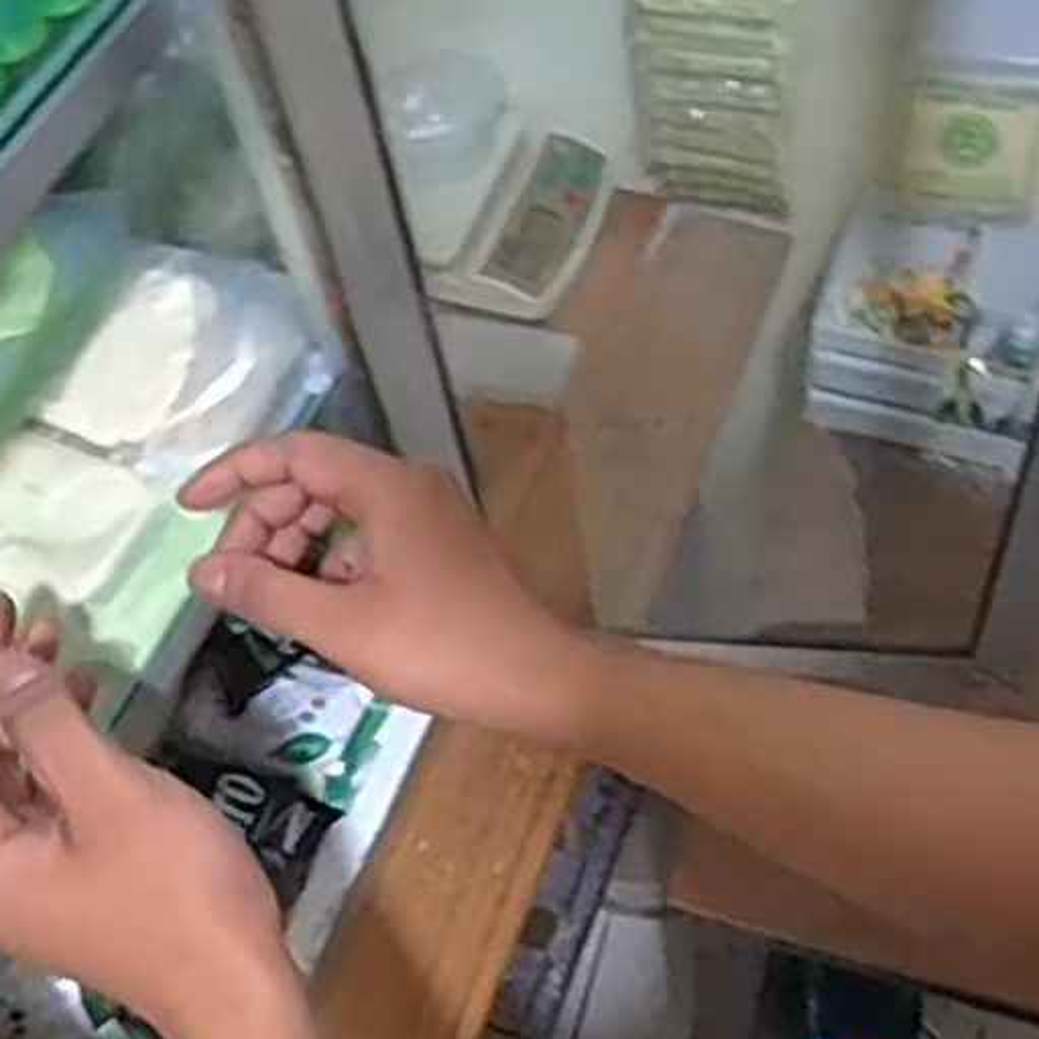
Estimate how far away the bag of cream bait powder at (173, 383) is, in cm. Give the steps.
Edge pixels: (255, 263), (147, 476)
True size ≈ 10.1 cm
Apparent size = √((255 - 147)² + (476 - 263)²) = 239 px
Focal length ≈ 1380 px
Depth = focal length × true size / apparent size = 1380 × 10.1 / 239 = 58.3 cm
